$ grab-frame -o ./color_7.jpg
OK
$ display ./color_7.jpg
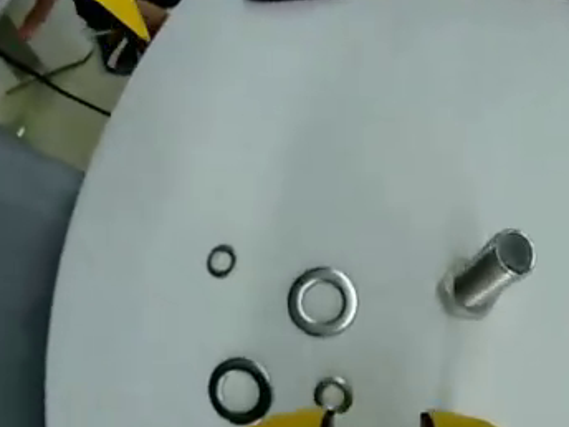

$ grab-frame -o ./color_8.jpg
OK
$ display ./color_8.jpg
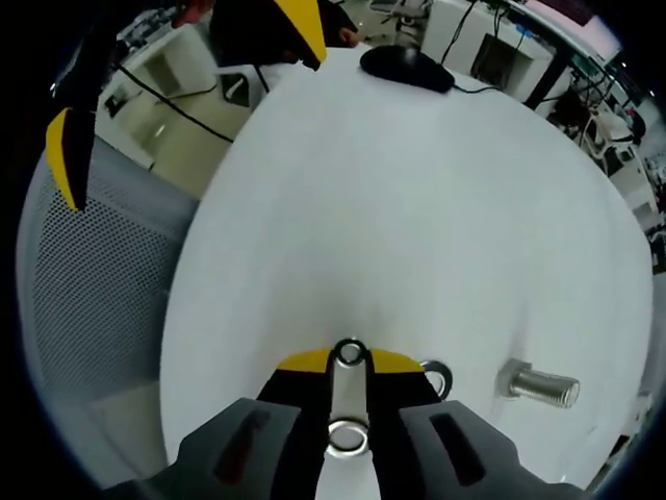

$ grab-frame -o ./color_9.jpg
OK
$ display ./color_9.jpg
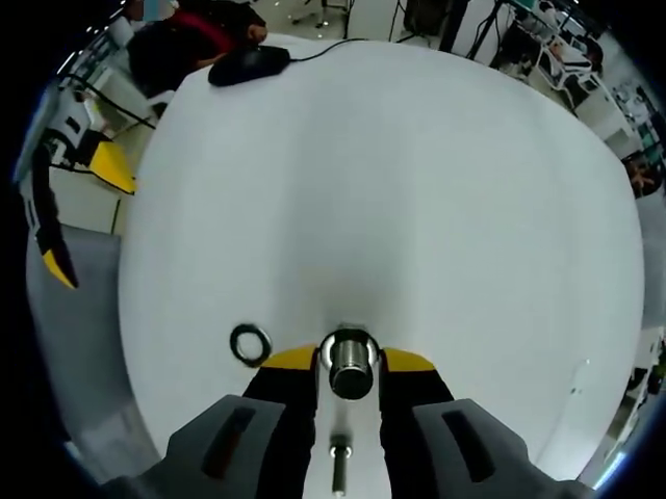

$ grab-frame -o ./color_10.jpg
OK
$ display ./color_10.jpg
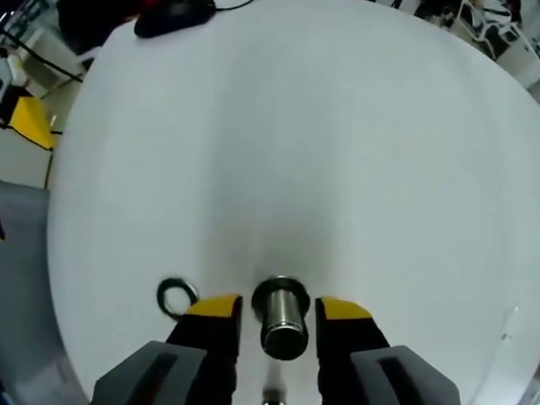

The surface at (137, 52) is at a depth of 6.8 inches.
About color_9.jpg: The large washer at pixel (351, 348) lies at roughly 4.1 inches from the camera.
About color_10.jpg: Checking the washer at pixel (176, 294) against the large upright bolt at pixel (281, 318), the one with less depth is the large upright bolt.
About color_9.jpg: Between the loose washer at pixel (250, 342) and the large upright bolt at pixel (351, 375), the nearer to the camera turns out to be the large upright bolt.
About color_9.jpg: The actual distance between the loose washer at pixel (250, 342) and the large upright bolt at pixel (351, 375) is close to 3.8 inches.
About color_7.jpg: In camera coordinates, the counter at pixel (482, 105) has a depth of 8.1 inches.
